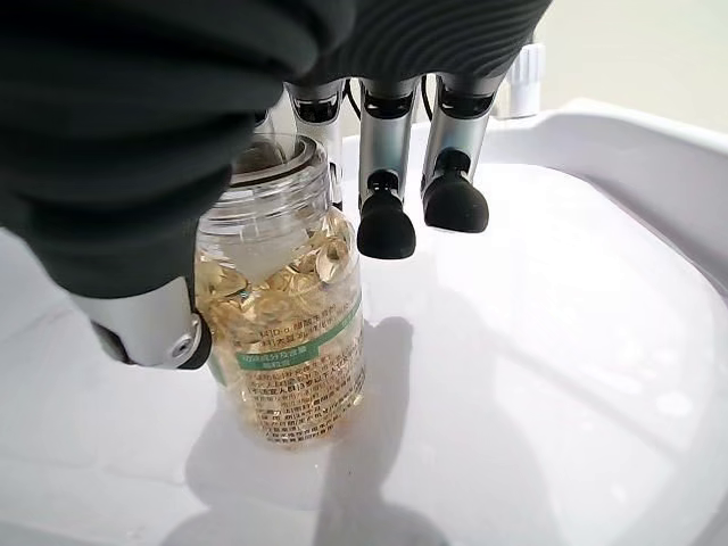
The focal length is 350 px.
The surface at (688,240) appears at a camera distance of 178 mm.
